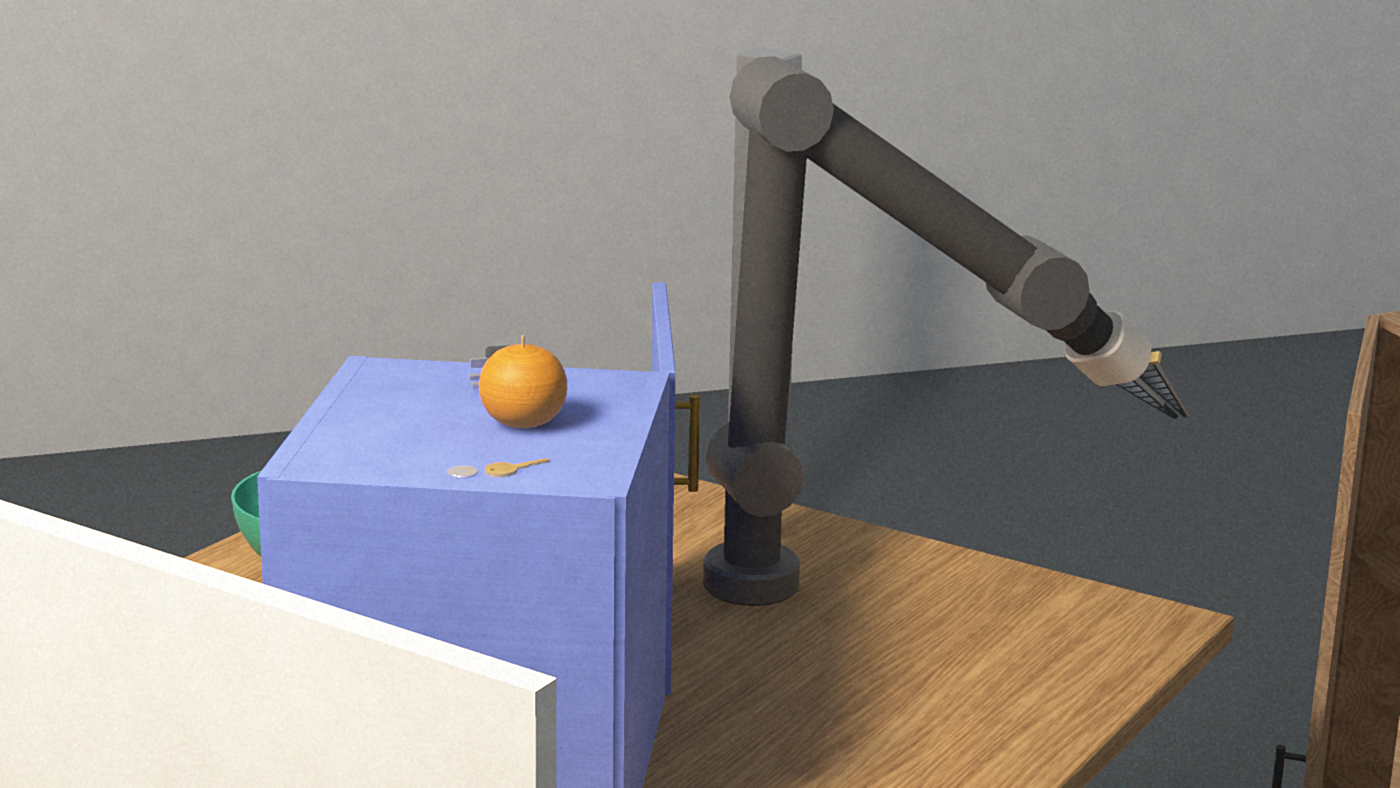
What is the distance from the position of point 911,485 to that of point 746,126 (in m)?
2.631

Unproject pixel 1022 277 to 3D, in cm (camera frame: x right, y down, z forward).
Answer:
(32.6, -11.8, 234.2)

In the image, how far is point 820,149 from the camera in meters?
2.281

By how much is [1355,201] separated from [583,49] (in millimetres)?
2065

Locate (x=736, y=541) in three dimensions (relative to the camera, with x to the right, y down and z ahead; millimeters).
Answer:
(38, 154, 2415)

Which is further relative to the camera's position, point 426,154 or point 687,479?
point 426,154

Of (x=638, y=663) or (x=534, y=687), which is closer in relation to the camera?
(x=534, y=687)

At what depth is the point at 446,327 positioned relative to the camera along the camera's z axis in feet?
16.878

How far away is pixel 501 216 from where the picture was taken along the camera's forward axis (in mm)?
5100

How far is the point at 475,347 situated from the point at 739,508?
9.326 ft

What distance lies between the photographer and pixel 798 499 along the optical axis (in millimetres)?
4784

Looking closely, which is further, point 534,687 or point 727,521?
point 727,521

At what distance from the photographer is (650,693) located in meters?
2.080

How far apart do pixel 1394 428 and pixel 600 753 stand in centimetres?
139.9

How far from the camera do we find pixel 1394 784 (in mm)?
2419

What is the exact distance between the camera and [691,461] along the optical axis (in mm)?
2397

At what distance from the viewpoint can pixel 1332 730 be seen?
302.2 centimetres

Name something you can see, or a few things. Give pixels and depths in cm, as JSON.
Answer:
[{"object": "key", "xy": [510, 467], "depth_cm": 186.6}]
